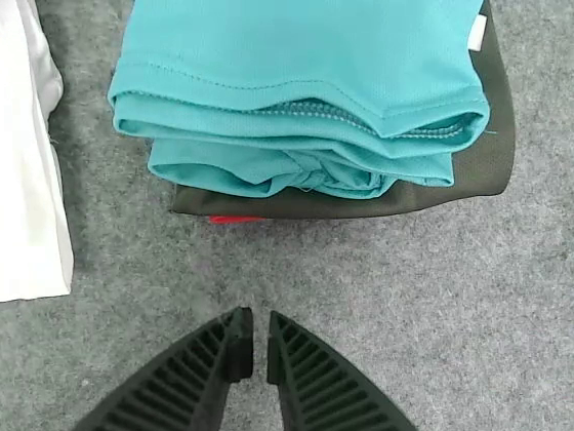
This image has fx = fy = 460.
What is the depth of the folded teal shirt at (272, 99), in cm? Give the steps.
True span ≈ 14.3 cm
Edges: (109, 99), (486, 99)
Span in pixels = 486 - 109 = 377 px
Distance = focal length × true span / span in pixels = 460 × 14.3 / 377 = 17.4 cm
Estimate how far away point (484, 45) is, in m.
0.202
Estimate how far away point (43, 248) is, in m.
0.198
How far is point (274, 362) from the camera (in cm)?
12.5
